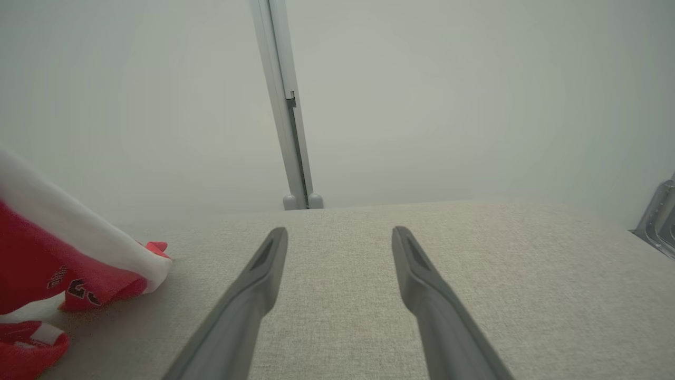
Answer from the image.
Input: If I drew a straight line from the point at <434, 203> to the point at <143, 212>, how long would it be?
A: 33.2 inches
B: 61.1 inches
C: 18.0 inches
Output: A
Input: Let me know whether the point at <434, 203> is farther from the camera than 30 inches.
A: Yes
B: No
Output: B
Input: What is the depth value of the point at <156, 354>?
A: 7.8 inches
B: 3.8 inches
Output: A
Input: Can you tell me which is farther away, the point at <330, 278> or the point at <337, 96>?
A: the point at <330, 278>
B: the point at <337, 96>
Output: B
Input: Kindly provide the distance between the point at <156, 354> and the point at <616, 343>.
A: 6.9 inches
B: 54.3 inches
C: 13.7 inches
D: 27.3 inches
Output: C
